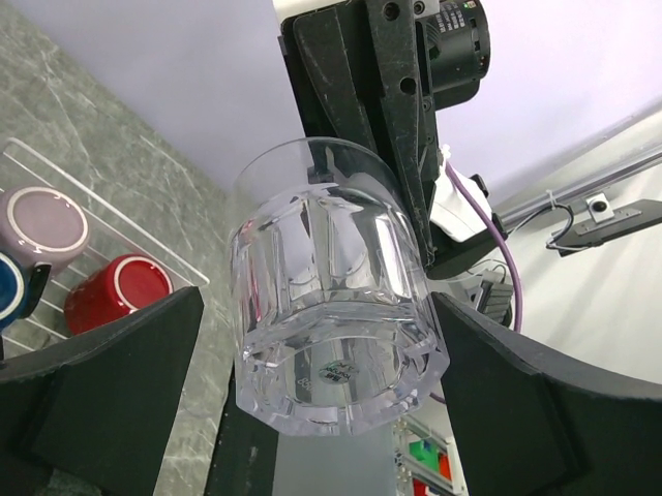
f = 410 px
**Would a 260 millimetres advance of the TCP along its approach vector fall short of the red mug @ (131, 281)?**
No

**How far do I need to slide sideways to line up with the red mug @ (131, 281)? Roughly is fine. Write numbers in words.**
Two hundred eight millimetres left

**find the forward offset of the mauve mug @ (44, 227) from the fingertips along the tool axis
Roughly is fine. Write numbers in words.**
One hundred seventy-three millimetres

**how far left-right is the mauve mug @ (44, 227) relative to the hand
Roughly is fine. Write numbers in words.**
Two hundred sixty-six millimetres left

